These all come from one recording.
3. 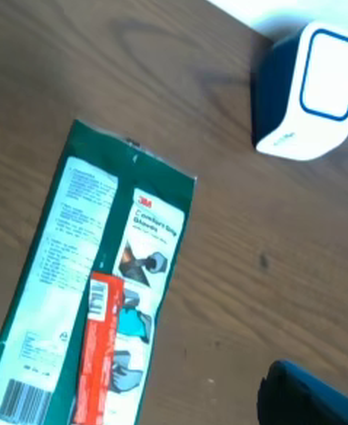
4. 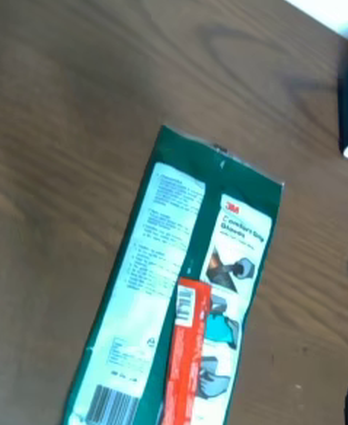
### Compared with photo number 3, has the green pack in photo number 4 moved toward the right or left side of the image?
right

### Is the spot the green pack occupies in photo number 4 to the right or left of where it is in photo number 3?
right

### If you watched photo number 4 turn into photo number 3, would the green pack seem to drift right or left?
left

